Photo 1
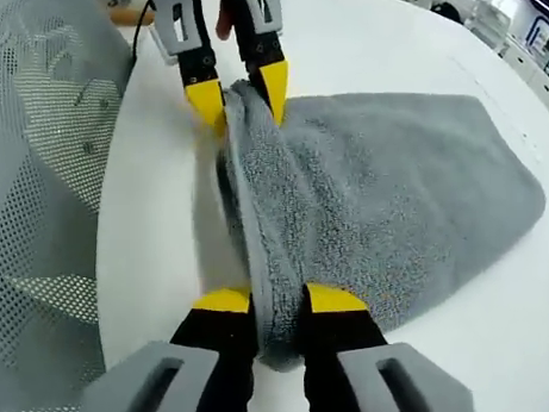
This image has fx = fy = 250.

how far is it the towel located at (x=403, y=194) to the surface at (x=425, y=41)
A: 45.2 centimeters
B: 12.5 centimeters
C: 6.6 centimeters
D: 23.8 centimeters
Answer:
A
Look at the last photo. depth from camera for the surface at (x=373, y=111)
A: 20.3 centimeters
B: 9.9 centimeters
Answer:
A
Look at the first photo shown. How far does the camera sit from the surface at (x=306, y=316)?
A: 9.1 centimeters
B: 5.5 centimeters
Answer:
A
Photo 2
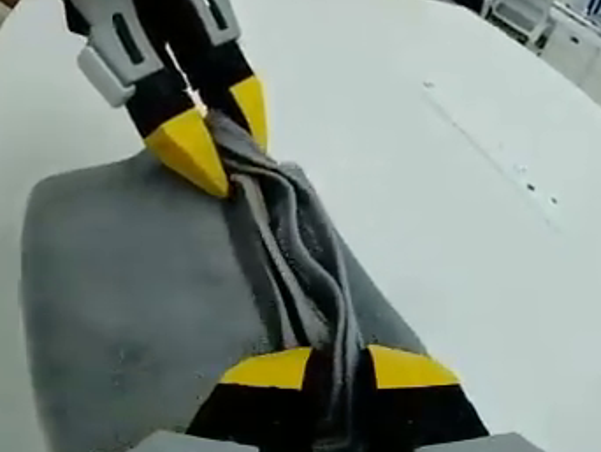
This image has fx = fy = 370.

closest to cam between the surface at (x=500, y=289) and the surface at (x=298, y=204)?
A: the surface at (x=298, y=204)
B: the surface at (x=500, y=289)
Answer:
A
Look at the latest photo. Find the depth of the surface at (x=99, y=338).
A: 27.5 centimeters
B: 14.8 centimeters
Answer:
B
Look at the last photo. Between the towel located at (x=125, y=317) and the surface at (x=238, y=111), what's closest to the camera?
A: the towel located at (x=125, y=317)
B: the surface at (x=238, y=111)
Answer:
A
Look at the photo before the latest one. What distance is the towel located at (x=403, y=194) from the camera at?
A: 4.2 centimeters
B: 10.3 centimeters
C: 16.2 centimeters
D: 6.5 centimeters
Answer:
C
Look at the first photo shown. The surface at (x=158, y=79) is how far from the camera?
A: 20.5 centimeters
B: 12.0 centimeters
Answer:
A
